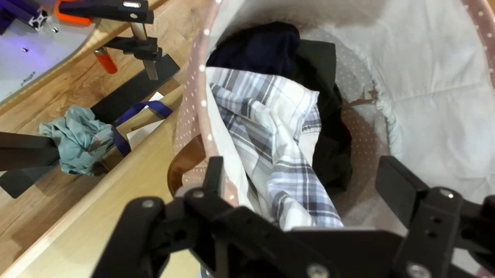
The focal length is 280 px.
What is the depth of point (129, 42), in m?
0.42
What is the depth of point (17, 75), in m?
0.33
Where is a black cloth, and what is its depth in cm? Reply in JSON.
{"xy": [330, 162], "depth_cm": 51.7}
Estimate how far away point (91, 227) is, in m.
0.60
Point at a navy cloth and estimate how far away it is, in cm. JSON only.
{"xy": [255, 50], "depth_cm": 37.1}
